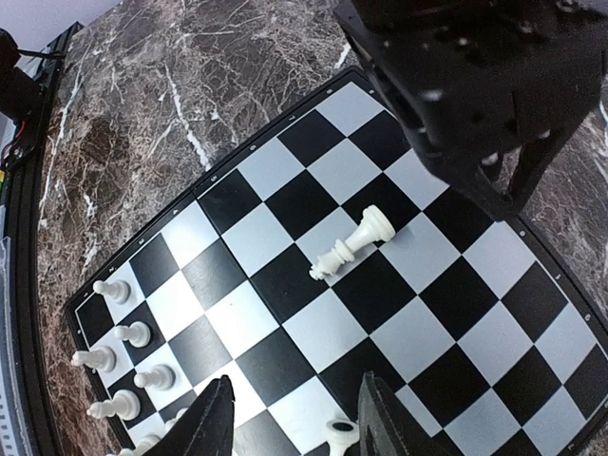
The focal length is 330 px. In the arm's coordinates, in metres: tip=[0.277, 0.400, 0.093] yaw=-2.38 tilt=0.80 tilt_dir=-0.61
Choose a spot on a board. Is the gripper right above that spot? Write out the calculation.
Board: pixel (463, 311)
Going straight down, the gripper lands at: (322, 373)
Gap right in the image: about 0.073 m
Gap up in the image: about 0.027 m
Image right, in the arm's axes = (cos(yaw), sin(yaw)) = (cos(-2.38), sin(-2.38)) = (-0.724, -0.690)
Image up, in the arm's axes = (-sin(yaw), cos(yaw)) = (0.690, -0.724)
Move = gap right * image right + gap up * image up = 0.073 * (-0.724, -0.690) + 0.027 * (0.690, -0.724) = (-0.034, -0.070) m
Target = tip + move = (0.277, 0.400) + (-0.034, -0.070) = (0.243, 0.330) m
Distance to move = sqrt((-0.034)^2 + (-0.070)^2) = 0.078 m
Lined up (within 0.02 m)? 0.078 >= 0.02, so no
